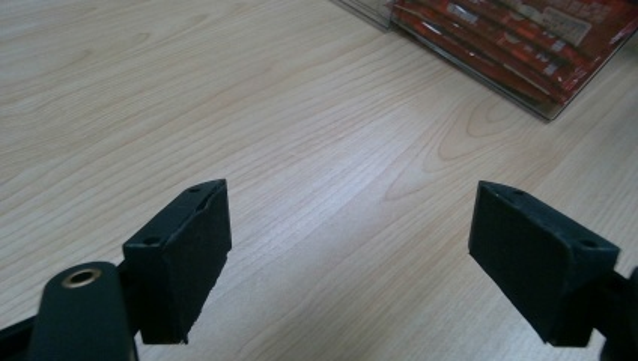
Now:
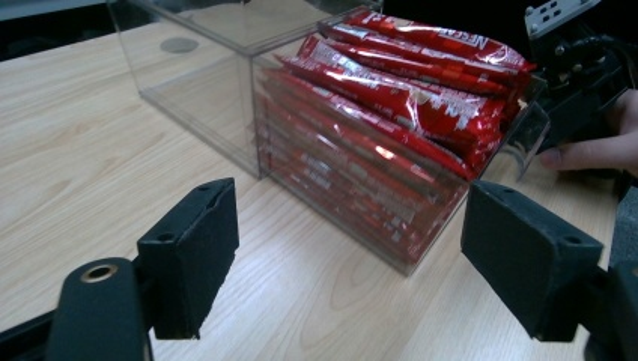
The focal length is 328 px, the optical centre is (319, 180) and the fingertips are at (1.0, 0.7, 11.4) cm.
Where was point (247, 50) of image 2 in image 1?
out of view
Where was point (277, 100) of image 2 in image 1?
out of view
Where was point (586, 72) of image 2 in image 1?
out of view
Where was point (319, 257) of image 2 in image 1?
[452, 97]
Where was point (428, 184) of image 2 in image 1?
out of view
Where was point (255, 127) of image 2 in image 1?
out of view
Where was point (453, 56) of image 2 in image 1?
out of view
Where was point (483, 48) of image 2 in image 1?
out of view
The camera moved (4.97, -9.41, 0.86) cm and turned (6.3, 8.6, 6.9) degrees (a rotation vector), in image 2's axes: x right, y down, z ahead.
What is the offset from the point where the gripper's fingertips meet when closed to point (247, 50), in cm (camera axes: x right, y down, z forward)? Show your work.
Match in image 1: out of view, so can't triangulate
Estimated depth: about 20.0 cm
Right of the camera = (x - centre x) * depth / focal length = (247 - 319) * 20.0 / 328 = -4.4 cm
Down from the camera = (y - centre y) * depth / focal length = (50 - 180) * 20.0 / 328 = -7.9 cm
From the fingertips = (right, down, depth) - fingertips = (-4.4, -7.9, 20.0) - (1.0, 0.7, 11.4) = (-5.4, -8.6, 8.6) cm
Between the fingers? no
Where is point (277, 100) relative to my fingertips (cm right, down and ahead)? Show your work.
Match in image 1: out of view, so can't triangulate
Estimated depth: about 21.9 cm
Right of the camera = (x - centre x) * depth / focal length = (277 - 319) * 21.9 / 328 = -2.8 cm
Down from the camera = (y - centre y) * depth / focal length = (100 - 180) * 21.9 / 328 = -5.3 cm
From the fingertips = (right, down, depth) - fingertips = (-2.8, -5.3, 21.9) - (1.0, 0.7, 11.4) = (-3.8, -6.0, 10.5) cm
Between the fingers? no
